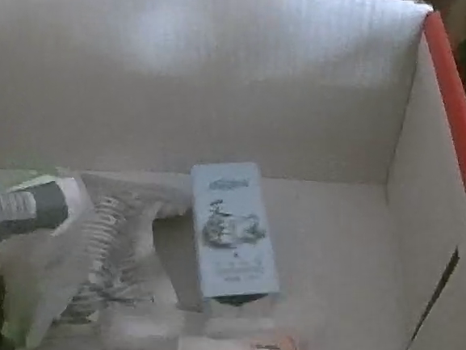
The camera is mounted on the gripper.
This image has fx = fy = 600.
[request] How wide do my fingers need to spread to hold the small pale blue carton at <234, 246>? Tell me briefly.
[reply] The width of the small pale blue carton at <234, 246> is 30 millimeters.
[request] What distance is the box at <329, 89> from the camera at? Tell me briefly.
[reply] From the lens, the box at <329, 89> is about 259 millimeters away.
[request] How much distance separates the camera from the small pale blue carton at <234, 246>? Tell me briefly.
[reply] The small pale blue carton at <234, 246> is at a depth of 233 millimeters.
